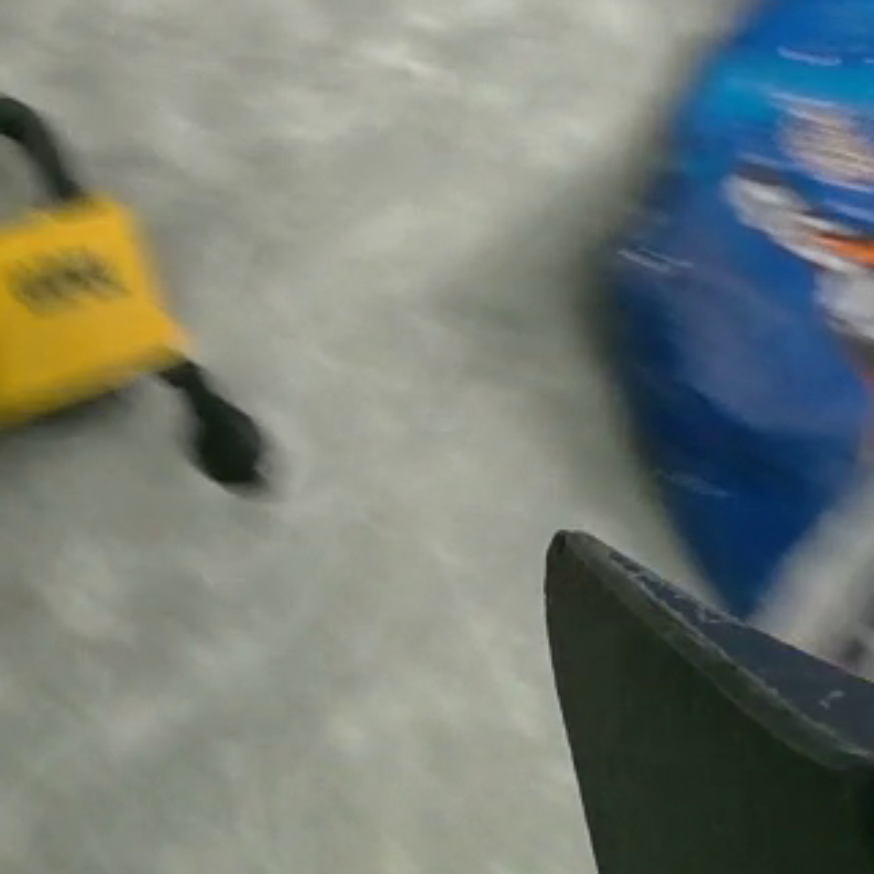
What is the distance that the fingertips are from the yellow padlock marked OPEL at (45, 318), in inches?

Around 3 inches to the yellow padlock marked OPEL at (45, 318).

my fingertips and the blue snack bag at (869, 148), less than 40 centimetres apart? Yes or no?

Yes.

